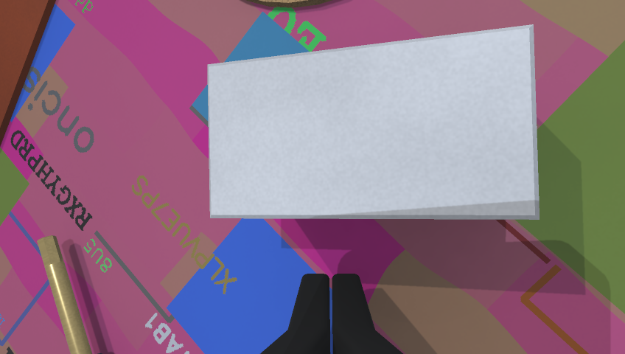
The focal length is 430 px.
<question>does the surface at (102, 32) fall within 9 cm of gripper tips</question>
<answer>no</answer>
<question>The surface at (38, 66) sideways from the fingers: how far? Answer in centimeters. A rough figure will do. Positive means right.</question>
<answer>-11</answer>
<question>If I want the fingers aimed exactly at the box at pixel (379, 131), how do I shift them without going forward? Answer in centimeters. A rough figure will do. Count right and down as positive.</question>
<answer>+1, -5</answer>
